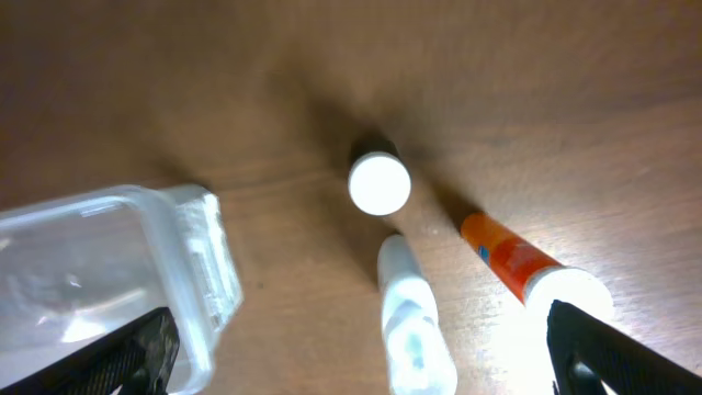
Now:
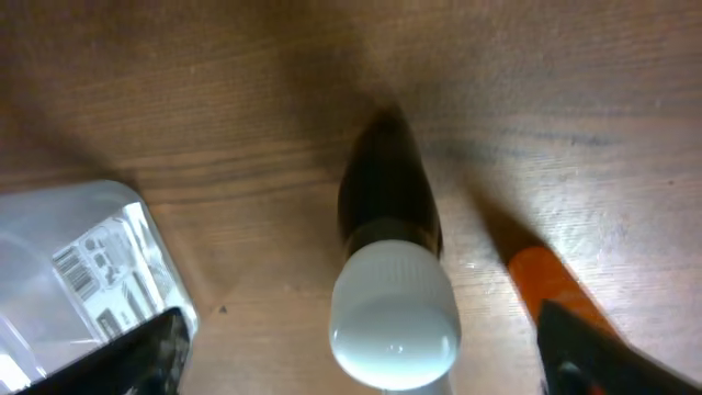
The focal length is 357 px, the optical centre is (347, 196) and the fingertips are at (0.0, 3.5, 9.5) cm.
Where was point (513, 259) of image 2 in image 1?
[463, 224]
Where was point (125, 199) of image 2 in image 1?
[205, 192]
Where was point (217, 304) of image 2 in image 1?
[257, 281]
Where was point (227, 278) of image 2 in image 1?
[266, 257]
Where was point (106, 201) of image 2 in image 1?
[195, 192]
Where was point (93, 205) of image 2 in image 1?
[187, 193]
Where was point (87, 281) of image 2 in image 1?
[189, 229]
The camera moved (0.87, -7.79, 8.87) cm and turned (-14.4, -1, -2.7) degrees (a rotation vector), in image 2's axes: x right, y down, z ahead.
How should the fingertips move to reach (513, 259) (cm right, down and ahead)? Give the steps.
Match in image 1: (463, 224)
Lens distortion: small
Without the rotation = (463, 224) rotated by (14.4, 1, 2.7) degrees = (472, 139)
Disparity in y = 139 - 259 = -120 px
Pixels from centre = 139 - 196 = -57 px
Depth = (focal length * move down - pixels from centre * move ahead) / disparity = (357 * (-7.79) - (-57) * 8.87) / (-120) = (-2781.03 - (-505.59)) / (-120) = -2275.44 / (-120) = 19.0 cm
Right of the camera = (x - centre x) * depth / focal length = (513 - 347) * 19.0 / 357 = 8.8 cm
Down from the camera = (y - centre y) * depth / focal length = (259 - 196) * 19.0 / 357 = 3.4 cm
From the fingertips = (right, down, depth) - fingertips = (8.8, 3.4, 19.0) - (0.0, 3.5, 9.5) = (8.8, -0.1, 9.5) cm
Between the fingers? no
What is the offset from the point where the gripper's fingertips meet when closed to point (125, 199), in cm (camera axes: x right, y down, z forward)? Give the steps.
Match in image 1: (205, 192)
Lens distortion: small
Without the rotation = (205, 192) rotated by (14.4, 1, 2.7) degrees = (210, 94)
Disparity in y = 94 - 199 = -105 px
Pixels from centre = 94 - 196 = -102 px
Depth = (focal length * move down - pixels from centre * move ahead) / disparity = (357 * (-7.79) - (-102) * 8.87) / (-105) = (-2781.03 - (-904.74)) / (-105) = -1876.29 / (-105) = 17.9 cm
Right of the camera ~ -11.3 cm
Down from the camera ~ 0.2 cm
From the fingertips = (right, down, depth) - fingertips = (-11.3, 0.2, 17.9) - (0.0, 3.5, 9.5) = (-11.3, -3.3, 8.4) cm
Between the fingers? no
